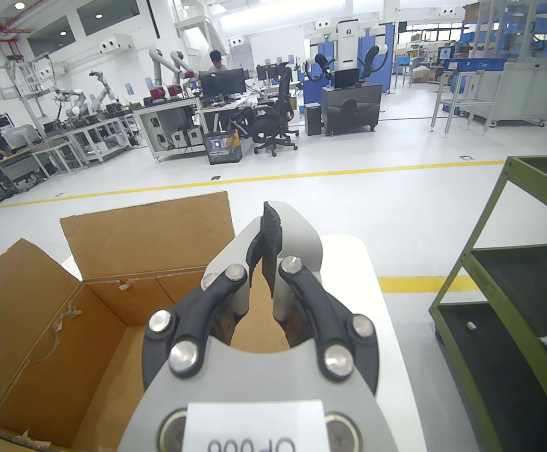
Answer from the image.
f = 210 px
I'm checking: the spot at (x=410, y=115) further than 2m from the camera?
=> yes
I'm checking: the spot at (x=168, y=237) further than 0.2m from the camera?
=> yes
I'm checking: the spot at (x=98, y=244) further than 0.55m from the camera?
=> no
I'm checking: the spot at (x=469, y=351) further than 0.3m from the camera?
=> yes
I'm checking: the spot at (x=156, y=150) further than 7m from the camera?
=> no
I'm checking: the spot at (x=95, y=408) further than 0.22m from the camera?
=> yes
